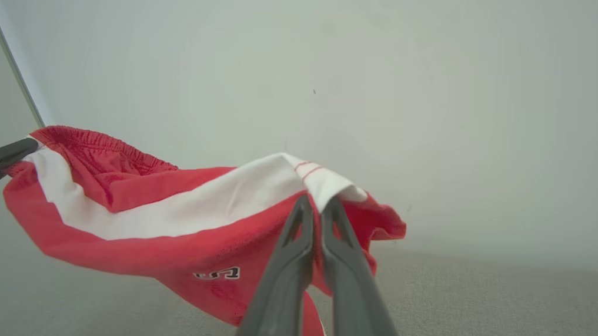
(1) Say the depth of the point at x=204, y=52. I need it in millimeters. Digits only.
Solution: 628
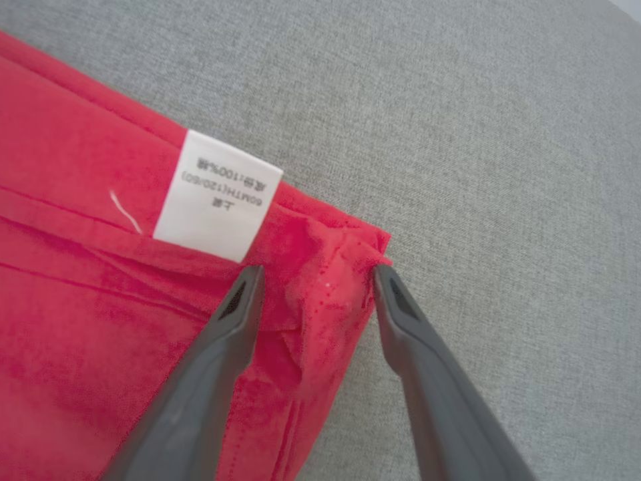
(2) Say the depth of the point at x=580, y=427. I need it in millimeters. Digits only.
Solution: 140
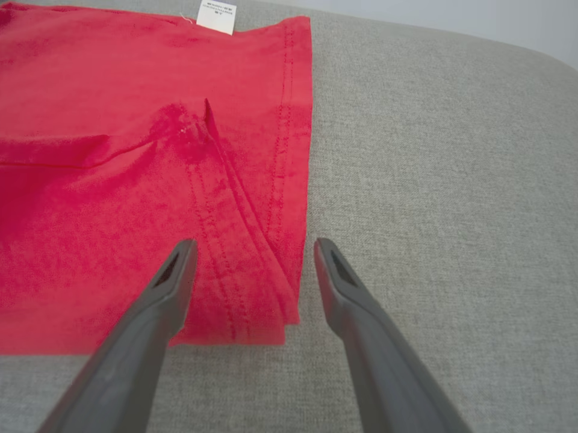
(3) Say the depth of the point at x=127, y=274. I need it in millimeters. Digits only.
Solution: 110
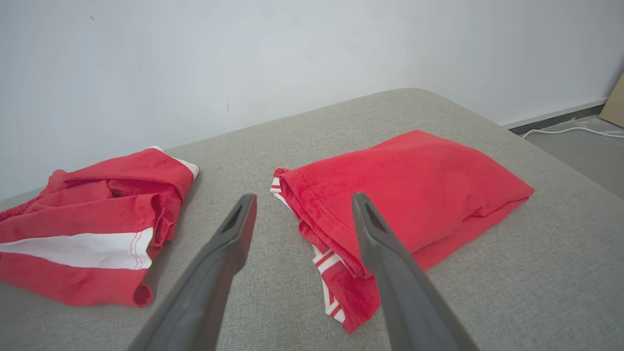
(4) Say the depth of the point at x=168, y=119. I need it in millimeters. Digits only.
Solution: 573
